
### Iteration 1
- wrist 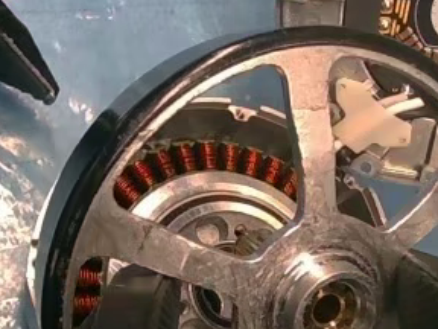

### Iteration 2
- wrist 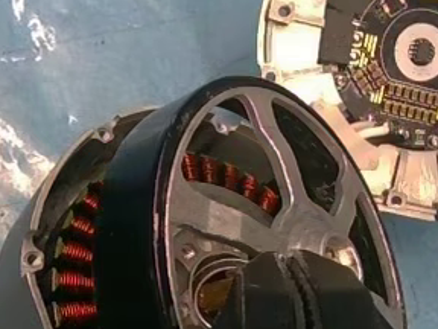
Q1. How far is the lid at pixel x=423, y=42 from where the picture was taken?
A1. Roughly 7.0 inches

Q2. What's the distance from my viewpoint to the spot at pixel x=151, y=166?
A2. Roughly 4.0 inches

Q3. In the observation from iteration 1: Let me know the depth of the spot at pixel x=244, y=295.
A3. Roughly 3.5 inches

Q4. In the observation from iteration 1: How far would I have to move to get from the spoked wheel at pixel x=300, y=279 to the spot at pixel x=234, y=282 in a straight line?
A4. Roughly 0.4 inches

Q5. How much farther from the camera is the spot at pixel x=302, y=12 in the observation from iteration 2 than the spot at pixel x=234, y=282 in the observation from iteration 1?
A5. 3.2 inches

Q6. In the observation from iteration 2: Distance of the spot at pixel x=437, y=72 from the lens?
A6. Roughly 7.1 inches

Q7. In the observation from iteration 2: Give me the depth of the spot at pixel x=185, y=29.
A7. Roughly 7.9 inches

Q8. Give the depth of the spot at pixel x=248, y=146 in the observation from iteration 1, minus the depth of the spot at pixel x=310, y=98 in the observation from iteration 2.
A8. -2.2 inches

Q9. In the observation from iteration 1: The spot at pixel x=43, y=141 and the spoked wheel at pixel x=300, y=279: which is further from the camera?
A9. The spot at pixel x=43, y=141

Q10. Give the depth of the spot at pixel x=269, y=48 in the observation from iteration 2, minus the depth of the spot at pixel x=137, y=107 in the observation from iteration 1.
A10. 3.3 inches

